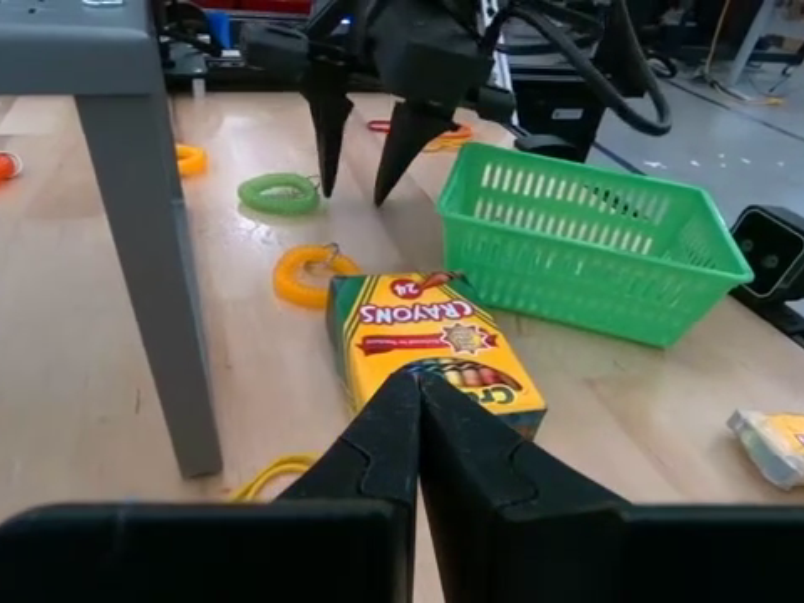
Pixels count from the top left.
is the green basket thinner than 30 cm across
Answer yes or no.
Yes.

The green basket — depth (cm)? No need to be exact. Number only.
26

